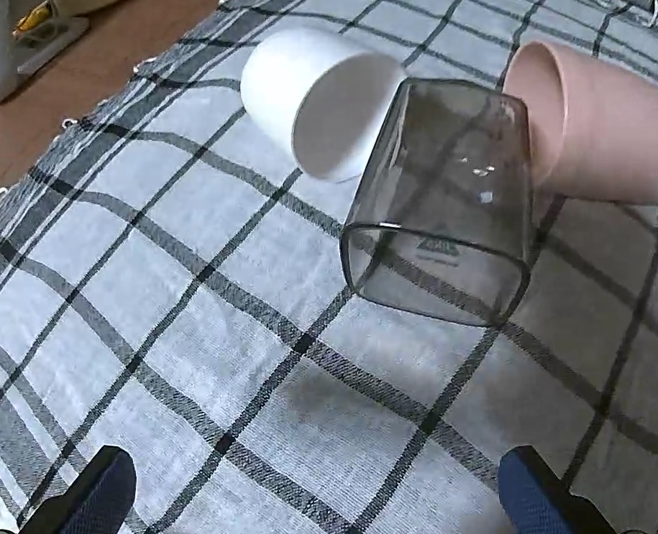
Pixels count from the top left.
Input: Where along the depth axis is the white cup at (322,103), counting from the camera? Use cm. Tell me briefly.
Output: Depth: 17.6 centimetres.
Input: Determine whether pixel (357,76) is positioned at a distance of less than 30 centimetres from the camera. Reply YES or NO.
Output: YES
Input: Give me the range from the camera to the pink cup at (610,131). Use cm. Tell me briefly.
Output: That's 15.1 centimetres.
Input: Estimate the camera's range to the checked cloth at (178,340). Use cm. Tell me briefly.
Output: 18.6 centimetres, roughly.
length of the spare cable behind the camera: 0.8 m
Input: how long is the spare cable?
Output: 0.8 m
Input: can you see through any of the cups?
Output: yes, the smoky grey one is see-through.
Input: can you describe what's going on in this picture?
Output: Three cups are lying on their sides on a white and dark grey checked cloth: a white one, a see-through smoky grey one and a pink one. Two dark gripper tips poke in at the bottom, and there's a bit of brown surface in the top left corner.
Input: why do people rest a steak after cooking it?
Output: resting helps the meat hold on to its juices when you cut it.
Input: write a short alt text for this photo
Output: three tipped-over cups on a checked cloth
